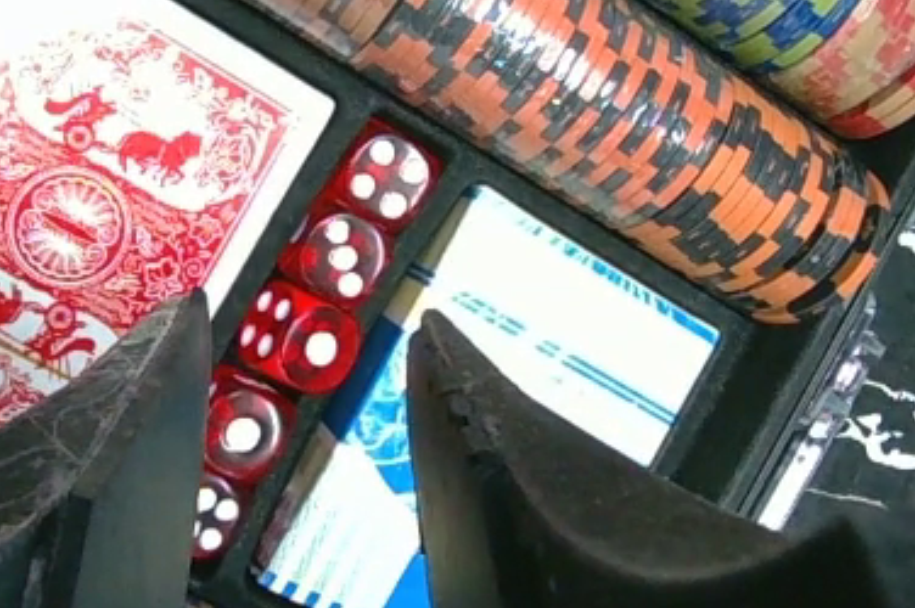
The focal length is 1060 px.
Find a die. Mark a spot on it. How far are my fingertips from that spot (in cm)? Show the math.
Where the fingertips would meet: at (300, 320), depth ≈ 14.9 cm
Die: at (295, 341), depth ≈ 20.3 cm
Forward = object depth − fingertip depth = 20.3 − 14.9 = 5.4 cm
Right of the fingertips ≈ -0.2 cm
Down from the fingertips ≈ 1.0 cm
Distance = √(forward² + right² + down²) = √(5.4² + (-0.2)² + 1.0²) = 5.5 cm
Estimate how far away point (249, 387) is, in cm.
20.4
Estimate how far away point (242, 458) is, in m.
0.204
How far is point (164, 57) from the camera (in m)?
0.195
